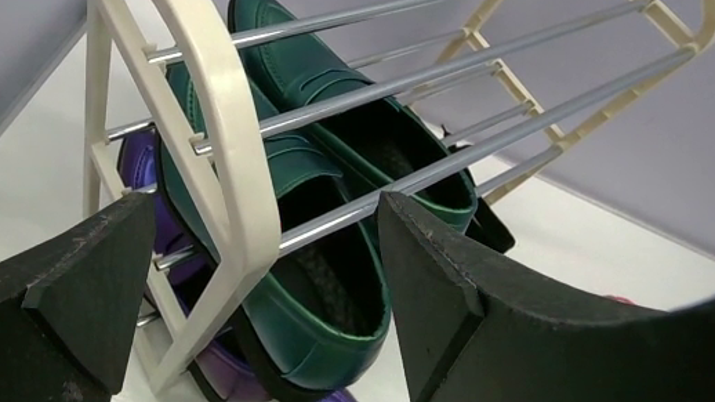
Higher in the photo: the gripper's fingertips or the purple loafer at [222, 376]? The gripper's fingertips.
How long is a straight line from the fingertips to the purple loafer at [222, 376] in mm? About 337 mm.
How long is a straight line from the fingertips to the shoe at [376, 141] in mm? About 286 mm.
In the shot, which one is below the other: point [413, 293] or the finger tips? Point [413, 293].
